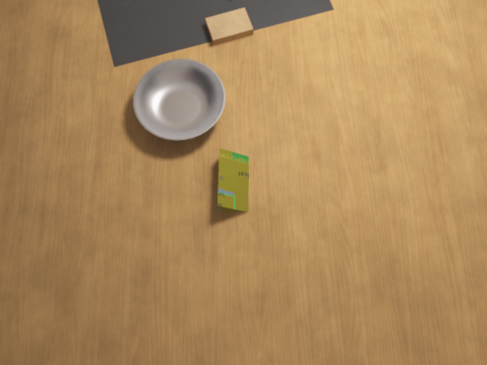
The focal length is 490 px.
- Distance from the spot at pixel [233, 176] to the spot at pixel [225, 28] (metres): 0.287
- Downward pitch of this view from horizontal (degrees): 70
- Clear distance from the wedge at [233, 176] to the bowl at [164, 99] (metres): 0.036
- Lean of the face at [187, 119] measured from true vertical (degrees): 90
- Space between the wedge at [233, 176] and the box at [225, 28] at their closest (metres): 0.220
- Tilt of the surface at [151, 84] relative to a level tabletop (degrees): 46
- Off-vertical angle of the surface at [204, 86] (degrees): 55
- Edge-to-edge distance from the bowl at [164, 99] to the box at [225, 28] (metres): 0.064
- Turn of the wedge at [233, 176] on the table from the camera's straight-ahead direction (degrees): 2
